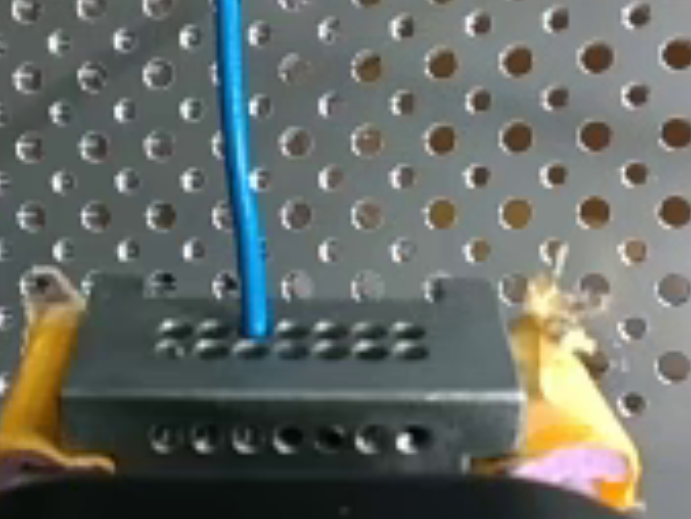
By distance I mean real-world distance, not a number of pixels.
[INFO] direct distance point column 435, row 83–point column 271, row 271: 6.8 cm
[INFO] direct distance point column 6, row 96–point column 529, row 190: 15.1 cm
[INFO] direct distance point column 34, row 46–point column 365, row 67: 9.6 cm
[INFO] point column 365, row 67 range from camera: 33.5 cm
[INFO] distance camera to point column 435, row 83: 33.0 cm
